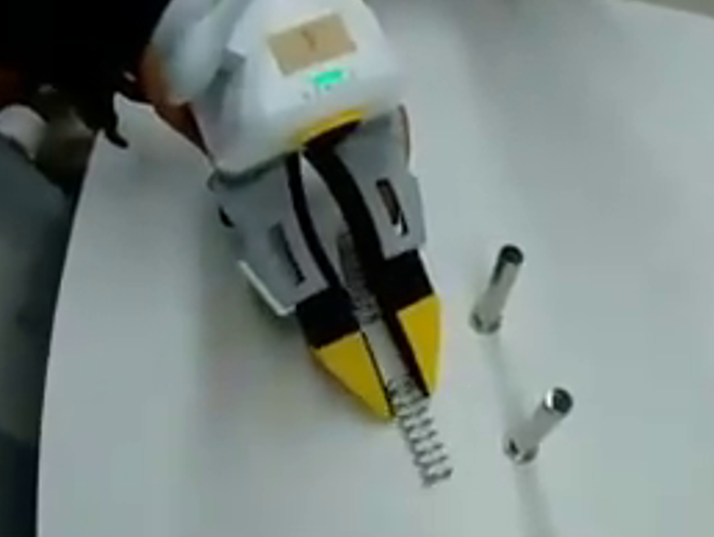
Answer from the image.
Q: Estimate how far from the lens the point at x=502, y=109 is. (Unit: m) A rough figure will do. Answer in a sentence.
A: The camera sees the point at x=502, y=109 at a depth of 0.41 m.
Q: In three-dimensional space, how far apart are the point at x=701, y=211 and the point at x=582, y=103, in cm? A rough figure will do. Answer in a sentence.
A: The 3D distance between the point at x=701, y=211 and the point at x=582, y=103 comes to 13 cm.
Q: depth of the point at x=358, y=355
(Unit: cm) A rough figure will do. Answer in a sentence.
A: The range from the camera to the point at x=358, y=355 is 25 cm.
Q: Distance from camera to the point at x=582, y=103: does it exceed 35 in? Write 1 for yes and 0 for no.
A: 0
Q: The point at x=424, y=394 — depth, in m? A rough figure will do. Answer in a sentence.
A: From the lens, the point at x=424, y=394 is about 0.27 m away.
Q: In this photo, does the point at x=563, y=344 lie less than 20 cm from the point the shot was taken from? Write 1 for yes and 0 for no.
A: 0
